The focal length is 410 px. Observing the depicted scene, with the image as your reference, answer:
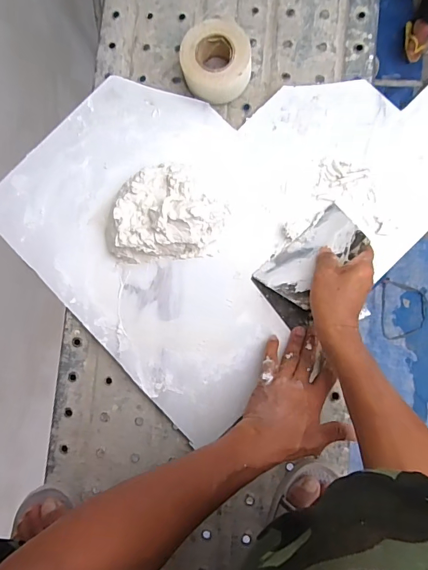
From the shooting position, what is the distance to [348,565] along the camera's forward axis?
0.186 meters

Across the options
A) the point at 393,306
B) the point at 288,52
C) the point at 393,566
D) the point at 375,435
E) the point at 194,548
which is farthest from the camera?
the point at 393,306

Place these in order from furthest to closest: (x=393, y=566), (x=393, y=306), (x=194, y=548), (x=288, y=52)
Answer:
1. (x=393, y=306)
2. (x=288, y=52)
3. (x=194, y=548)
4. (x=393, y=566)

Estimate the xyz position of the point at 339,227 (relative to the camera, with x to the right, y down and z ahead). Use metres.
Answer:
(0.173, -0.080, 0.563)

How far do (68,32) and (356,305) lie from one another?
2248 millimetres

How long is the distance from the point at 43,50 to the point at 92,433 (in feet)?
5.505

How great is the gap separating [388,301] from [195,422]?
2.349 m

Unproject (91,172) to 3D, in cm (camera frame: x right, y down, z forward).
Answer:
(-18.8, -17.4, 62.8)

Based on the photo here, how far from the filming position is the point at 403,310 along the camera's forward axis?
2.611m

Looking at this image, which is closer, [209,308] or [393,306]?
[209,308]

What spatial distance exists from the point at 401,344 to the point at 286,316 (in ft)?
7.493

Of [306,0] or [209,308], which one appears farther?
[306,0]

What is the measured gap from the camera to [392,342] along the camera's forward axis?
257.6 cm

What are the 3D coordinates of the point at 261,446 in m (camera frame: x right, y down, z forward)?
(0.053, 0.180, 0.454)

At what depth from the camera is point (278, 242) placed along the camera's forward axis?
1.952ft

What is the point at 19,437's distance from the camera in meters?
1.408

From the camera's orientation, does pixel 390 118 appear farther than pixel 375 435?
Yes

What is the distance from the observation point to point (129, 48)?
2.199 ft

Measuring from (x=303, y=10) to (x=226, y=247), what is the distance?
404 millimetres

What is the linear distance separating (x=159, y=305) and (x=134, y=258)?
7.7cm

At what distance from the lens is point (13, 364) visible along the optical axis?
141.0cm

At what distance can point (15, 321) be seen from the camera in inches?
55.97

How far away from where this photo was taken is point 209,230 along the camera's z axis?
1.884 feet
